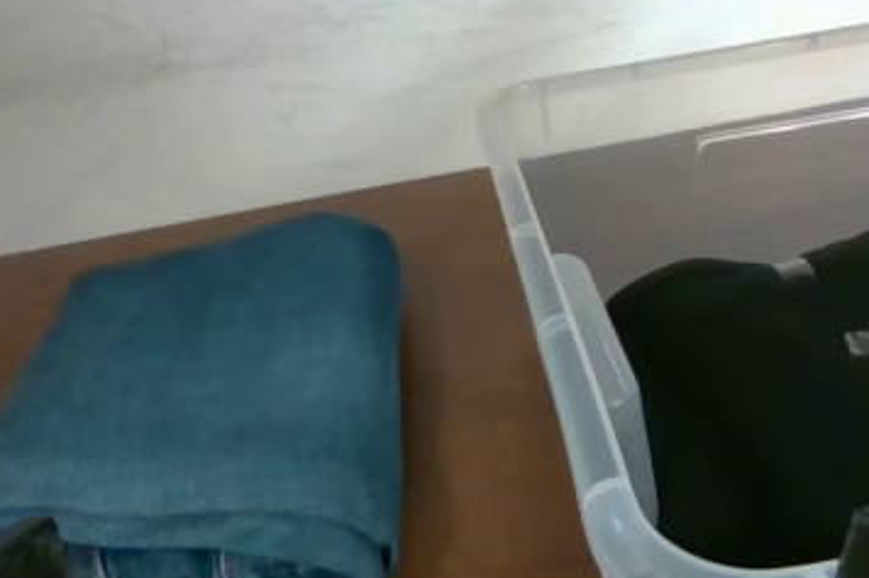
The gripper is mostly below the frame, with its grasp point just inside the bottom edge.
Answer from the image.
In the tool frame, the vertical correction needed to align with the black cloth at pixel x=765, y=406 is 7 centimeters down.
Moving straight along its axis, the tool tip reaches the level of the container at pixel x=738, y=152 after 29 centimeters.
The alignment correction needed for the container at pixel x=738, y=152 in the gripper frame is 13 centimeters to the right and 4 centimeters down.
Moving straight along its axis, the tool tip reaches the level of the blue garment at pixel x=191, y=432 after 19 centimeters.
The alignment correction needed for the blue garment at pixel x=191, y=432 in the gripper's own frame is 11 centimeters to the left and 12 centimeters down.
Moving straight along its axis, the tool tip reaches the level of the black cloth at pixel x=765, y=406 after 13 centimeters.
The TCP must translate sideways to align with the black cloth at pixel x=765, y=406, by 10 centimeters to the right.
